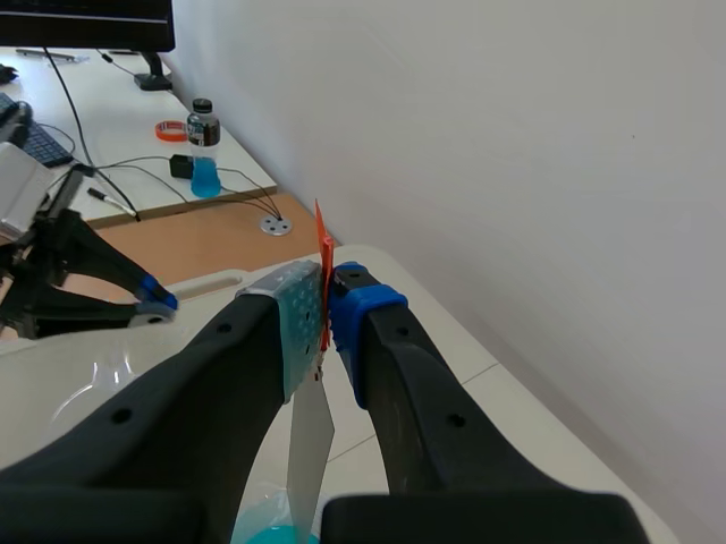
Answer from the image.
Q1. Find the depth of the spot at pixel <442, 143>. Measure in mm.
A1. about 708 mm

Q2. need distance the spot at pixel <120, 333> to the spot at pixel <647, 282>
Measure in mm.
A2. about 602 mm

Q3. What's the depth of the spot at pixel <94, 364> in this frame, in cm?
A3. about 44.3 cm

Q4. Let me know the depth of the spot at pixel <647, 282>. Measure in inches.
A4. about 20.5 in

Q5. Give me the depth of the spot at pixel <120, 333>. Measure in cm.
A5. about 47.5 cm

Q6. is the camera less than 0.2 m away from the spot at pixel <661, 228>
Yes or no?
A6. no

